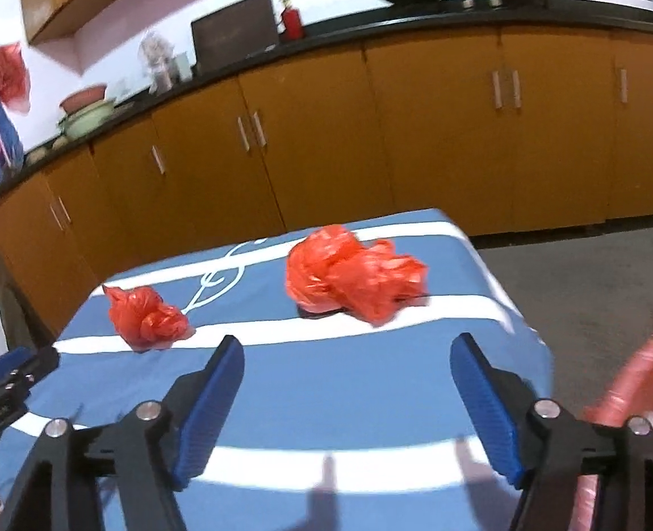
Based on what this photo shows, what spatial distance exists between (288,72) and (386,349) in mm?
884

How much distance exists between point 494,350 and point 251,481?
19.0cm

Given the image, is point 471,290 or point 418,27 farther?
point 418,27

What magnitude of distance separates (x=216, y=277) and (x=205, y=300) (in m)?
0.043

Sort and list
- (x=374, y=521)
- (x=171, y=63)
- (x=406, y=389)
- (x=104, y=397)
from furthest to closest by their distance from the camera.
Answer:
(x=171, y=63), (x=104, y=397), (x=406, y=389), (x=374, y=521)

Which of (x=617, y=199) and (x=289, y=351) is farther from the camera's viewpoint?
(x=617, y=199)

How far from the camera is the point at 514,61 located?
0.721m

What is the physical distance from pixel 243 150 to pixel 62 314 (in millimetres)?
905

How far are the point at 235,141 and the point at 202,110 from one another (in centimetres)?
15.4

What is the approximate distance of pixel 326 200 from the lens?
109.8 cm

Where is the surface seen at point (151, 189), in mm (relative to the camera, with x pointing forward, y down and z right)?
(1210, -288, -683)

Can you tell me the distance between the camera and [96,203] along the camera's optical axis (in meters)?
1.202

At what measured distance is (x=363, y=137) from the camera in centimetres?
95.4

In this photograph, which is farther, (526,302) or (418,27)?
(526,302)

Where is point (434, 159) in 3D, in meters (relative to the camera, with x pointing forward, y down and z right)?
(0.948, -0.307, 0.311)

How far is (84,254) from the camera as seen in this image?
3.733ft

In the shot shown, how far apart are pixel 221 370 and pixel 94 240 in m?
1.432

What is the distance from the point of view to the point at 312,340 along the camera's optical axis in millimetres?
285

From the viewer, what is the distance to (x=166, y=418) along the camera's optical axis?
0.073 meters

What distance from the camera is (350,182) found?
104.7 centimetres

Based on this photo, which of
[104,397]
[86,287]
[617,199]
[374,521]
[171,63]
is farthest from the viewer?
[171,63]

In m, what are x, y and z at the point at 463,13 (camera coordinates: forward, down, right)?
(0.678, -0.649, 0.343)

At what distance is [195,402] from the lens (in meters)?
0.081
